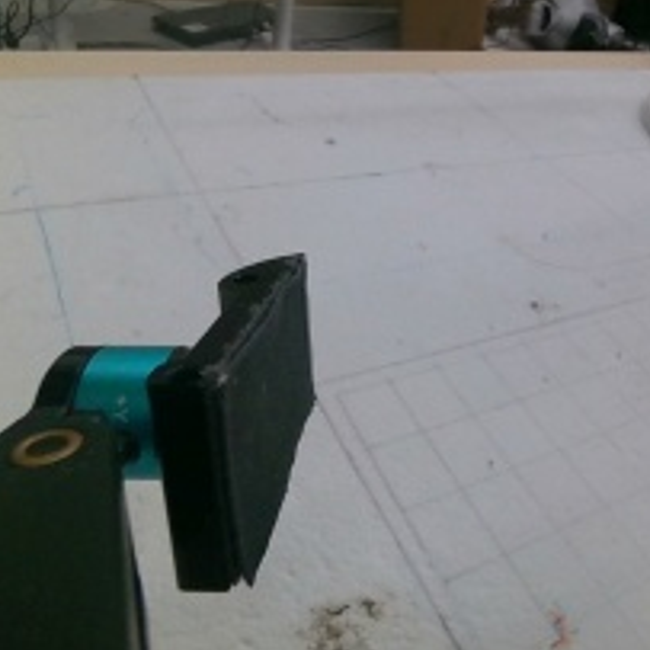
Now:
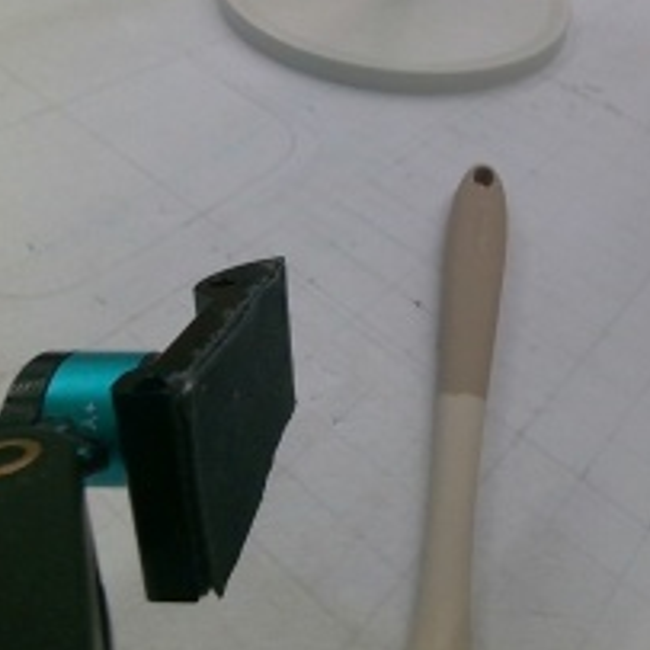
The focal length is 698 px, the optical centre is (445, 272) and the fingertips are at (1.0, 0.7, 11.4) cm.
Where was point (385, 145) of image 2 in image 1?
out of view
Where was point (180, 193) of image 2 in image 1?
[643, 235]
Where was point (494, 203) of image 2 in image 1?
out of view
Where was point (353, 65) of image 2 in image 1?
out of view
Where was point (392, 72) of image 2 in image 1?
out of view
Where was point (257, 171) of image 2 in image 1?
out of view
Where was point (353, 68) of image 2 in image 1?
out of view
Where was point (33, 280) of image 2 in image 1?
[551, 256]
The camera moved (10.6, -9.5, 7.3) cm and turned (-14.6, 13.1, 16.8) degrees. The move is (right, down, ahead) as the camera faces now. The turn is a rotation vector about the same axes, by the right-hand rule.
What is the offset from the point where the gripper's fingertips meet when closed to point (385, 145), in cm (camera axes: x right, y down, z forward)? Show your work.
Match in image 1: out of view, so can't triangulate
Depth by eye ≈ 32.2 cm
Right of the camera = (x − centre x) × depth ÷ focal length = (385 − 445) × 32.2 ÷ 698 = -2.8 cm
Down from the camera = (y − centre y) × depth ÷ focal length = (145 − 272) × 32.2 ÷ 698 = -5.9 cm
From the fingertips = (right, down, depth) − fingertips = (-2.8, -5.9, 32.2) − (1.0, 0.7, 11.4) = (-3.8, -6.6, 20.8) cm
Between the fingers? no
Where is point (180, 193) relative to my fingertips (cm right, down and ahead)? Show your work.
Match in image 1: (643, 235)
Lens distortion: small
With the camera's turn undone = (643, 235) rotated by (14.6, -13.1, -16.8) degrees = (440, 22)
Disparity in x = 440 − 180 = 260 px
Pixels from centre = 440 − 445 = -5 px
Depth = (focal length × move right − pixels from centre × move ahead) ÷ disparity = (698 × 10.6 − (-5) × 7.3) ÷ 260 = (7398.8 − (-36.5)) ÷ 260 = 7435.3 ÷ 260 = 28.6 cm
Right of the camera = (x − centre x) × depth ÷ focal length = (180 − 445) × 28.6 ÷ 698 = -10.9 cm
Down from the camera = (y − centre y) × depth ÷ focal length = (193 − 272) × 28.6 ÷ 698 = -3.2 cm
From the fingertips = (right, down, depth) − fingertips = (-10.9, -3.2, 28.6) − (1.0, 0.7, 11.4) = (-11.9, -3.9, 17.2) cm
Between the fingers? no
